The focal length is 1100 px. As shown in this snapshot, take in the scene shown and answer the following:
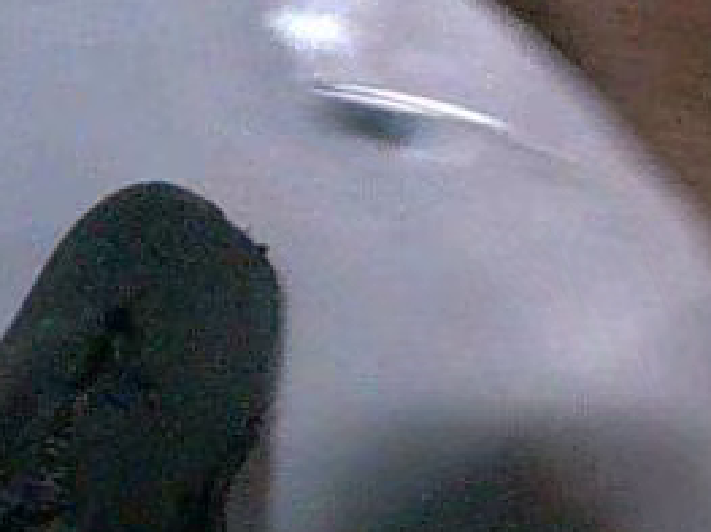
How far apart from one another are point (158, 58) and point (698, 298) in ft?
0.221

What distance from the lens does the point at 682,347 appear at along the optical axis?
0.115 metres

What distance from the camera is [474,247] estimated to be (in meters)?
0.118

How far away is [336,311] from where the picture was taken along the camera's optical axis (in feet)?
0.372

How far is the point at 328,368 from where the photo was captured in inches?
4.37

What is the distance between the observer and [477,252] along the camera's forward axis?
0.118 meters

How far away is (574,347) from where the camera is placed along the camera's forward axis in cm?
11.4

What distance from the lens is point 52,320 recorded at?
8.4 centimetres

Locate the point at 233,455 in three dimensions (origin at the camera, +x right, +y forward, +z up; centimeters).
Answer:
(-0.9, 9.1, -1.5)

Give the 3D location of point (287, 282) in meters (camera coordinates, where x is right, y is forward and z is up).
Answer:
(-0.006, 0.115, -0.002)

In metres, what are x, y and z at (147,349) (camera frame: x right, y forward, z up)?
(-0.015, 0.085, -0.006)

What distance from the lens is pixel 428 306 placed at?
114mm

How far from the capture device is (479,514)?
0.109 metres

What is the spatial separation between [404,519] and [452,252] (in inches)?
1.10
